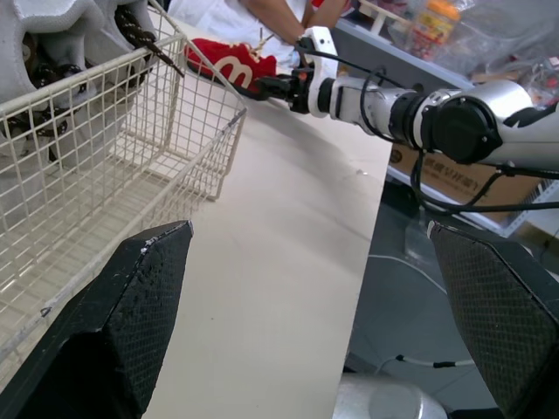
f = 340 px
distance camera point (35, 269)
I'd say 9.8 inches.
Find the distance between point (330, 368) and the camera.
Estimated at 10.5 inches.
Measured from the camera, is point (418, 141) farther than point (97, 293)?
yes
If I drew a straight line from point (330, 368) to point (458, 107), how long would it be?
That's roughly 10.3 inches.
